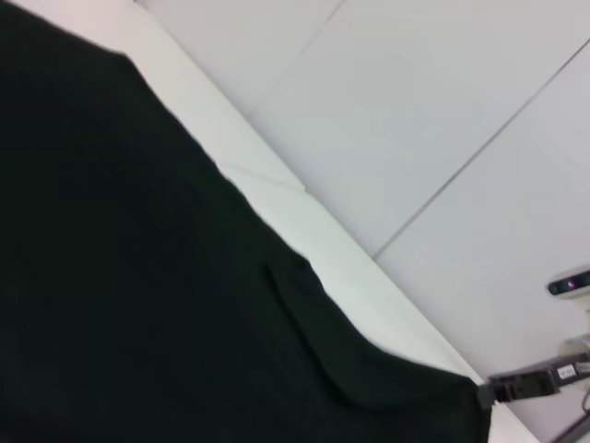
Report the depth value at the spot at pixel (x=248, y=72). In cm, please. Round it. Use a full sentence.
The distance from the camera to the spot at pixel (x=248, y=72) is 110 cm.
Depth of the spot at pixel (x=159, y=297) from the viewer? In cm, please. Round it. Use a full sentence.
In camera coordinates, the spot at pixel (x=159, y=297) has a depth of 40 cm.
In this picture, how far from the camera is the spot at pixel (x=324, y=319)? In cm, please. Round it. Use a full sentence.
Measured from the camera, the spot at pixel (x=324, y=319) is 56 cm away.
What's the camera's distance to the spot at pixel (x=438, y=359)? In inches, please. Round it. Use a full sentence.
The camera sees the spot at pixel (x=438, y=359) at a depth of 31 in.
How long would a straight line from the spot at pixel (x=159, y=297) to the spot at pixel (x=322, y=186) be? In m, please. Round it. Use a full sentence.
The spot at pixel (x=159, y=297) and the spot at pixel (x=322, y=186) are 0.66 m apart.
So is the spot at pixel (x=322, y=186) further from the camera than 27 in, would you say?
yes
